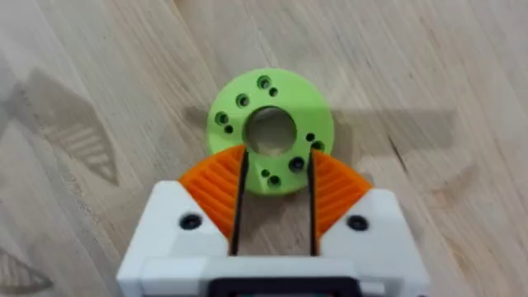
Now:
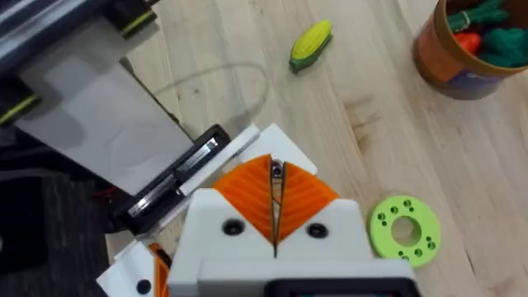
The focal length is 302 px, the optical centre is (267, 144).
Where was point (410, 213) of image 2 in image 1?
[273, 99]
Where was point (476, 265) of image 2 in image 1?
[410, 158]
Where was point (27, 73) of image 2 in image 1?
out of view
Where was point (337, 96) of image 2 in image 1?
out of view
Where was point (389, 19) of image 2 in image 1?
out of view
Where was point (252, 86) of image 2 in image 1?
out of view
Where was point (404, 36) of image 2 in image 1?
out of view
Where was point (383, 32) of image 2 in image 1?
out of view
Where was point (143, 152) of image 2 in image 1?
out of view
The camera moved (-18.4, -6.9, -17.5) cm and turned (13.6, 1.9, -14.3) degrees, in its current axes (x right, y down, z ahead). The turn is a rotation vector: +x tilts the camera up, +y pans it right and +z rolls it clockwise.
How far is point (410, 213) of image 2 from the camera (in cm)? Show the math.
Match in image 1: (273, 99)
Lens distortion: small
Corrected for the turn = (273, 99) rotated by (-13.6, -1.9, 14.3) degrees = (265, 172)
Shift in x = 265 - 410 = -145 px
Pixels from centre = 265 - 267 = -2 px
Depth = (focal length * move right - pixels from centre * move ahead) / shift = (302 * (-18.4) - (-2) * (-17.5)) / (-145) = (-5556.8 - 35) / (-145) = -5591.8 / (-145) = 38.6 cm
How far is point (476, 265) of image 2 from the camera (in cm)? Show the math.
Match in image 1: (410, 158)
Lens distortion: small
Corrected for the turn = (410, 158) rotated by (-13.6, -1.9, 14.3) degrees = (388, 266)
Shift in x = 388 - 476 = -88 px
Pixels from centre = 388 - 267 = 121 px
Depth = (focal length * move right - pixels from centre * move ahead) / shift = (302 * (-18.4) - 121 * (-17.5)) / (-88) = (-5556.8 - (-2117.5)) / (-88) = -3439.3 / (-88) = 39.1 cm
